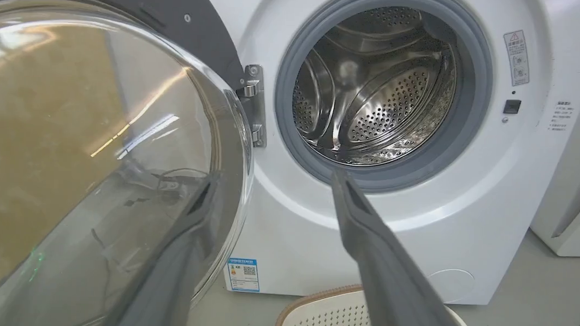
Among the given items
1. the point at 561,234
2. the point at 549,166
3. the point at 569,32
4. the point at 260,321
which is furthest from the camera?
the point at 561,234

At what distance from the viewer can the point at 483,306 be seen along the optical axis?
0.617 meters

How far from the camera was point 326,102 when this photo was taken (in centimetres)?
79.5

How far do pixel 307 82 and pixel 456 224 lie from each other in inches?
20.16

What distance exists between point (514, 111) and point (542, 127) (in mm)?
47

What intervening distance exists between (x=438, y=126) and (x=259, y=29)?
35.4 cm

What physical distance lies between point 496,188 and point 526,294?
0.407 meters

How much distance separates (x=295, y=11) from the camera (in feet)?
1.236

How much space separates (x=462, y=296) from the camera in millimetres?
578

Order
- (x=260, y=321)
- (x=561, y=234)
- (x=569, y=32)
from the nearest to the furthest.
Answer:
1. (x=569, y=32)
2. (x=260, y=321)
3. (x=561, y=234)

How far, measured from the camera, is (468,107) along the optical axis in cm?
42.0

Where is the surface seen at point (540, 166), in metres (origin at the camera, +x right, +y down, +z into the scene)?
(0.410, 0.006, 0.430)

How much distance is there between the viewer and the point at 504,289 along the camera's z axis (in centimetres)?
65.5

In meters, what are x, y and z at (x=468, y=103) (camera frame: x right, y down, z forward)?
(0.281, -0.094, 0.419)

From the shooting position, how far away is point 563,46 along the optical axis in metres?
0.350

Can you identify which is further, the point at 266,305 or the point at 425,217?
the point at 266,305

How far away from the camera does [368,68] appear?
748mm

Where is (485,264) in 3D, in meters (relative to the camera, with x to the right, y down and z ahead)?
(0.392, 0.204, 0.531)

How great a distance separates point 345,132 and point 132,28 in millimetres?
699

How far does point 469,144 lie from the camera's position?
0.447m

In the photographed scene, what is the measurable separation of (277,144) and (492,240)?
446mm

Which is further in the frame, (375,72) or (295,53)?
(375,72)

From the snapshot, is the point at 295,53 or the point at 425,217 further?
the point at 425,217
